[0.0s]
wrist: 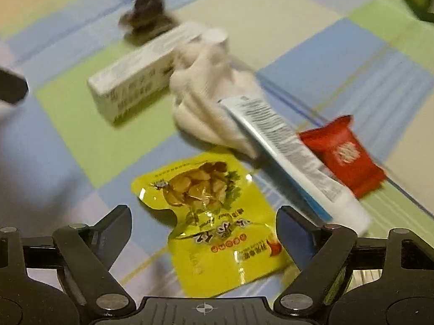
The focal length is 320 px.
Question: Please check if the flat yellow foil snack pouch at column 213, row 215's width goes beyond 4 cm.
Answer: yes

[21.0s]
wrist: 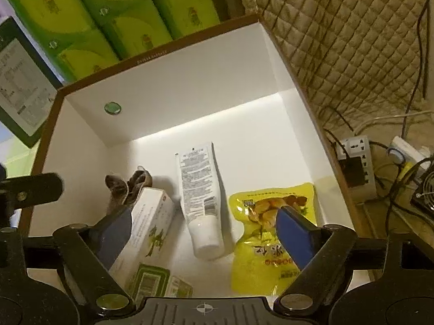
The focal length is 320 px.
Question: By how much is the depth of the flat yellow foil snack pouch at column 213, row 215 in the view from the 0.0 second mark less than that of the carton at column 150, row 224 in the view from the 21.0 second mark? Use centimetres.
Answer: 8.1 cm

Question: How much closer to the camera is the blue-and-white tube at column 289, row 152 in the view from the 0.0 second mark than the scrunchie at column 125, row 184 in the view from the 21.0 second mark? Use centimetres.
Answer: 10.2 cm

